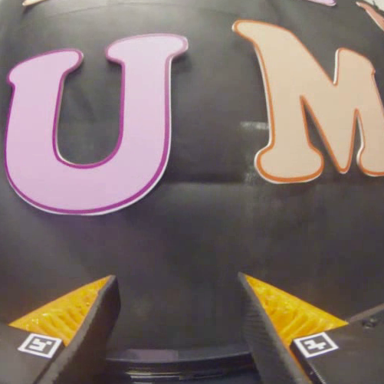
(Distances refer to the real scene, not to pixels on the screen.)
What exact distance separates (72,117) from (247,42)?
315 millimetres

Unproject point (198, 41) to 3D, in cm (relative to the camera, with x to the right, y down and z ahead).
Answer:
(1.3, -27.9, 33.7)

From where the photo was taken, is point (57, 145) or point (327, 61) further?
point (327, 61)

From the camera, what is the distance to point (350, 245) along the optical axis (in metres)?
0.336

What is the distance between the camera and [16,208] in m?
0.311

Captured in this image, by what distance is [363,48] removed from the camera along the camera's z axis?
1.280 feet

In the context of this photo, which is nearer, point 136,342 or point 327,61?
point 136,342

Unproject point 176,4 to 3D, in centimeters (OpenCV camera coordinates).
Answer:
(-2.6, -41.0, 35.0)

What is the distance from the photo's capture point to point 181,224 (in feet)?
1.046

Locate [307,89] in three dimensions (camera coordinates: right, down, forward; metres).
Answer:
(0.183, -0.182, 0.332)

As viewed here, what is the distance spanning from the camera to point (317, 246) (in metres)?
0.330

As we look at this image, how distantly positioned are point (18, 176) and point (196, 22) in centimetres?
41.7

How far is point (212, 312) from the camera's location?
31.7 cm

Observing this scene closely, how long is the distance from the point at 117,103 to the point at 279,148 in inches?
9.41

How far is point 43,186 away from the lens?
1.032ft

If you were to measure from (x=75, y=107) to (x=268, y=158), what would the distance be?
0.291 m

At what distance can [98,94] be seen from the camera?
32.6cm

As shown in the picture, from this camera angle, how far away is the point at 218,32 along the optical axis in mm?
343

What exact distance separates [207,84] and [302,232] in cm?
27.9

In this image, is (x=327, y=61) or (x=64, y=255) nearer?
(x=64, y=255)

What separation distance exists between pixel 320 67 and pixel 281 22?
15.5cm
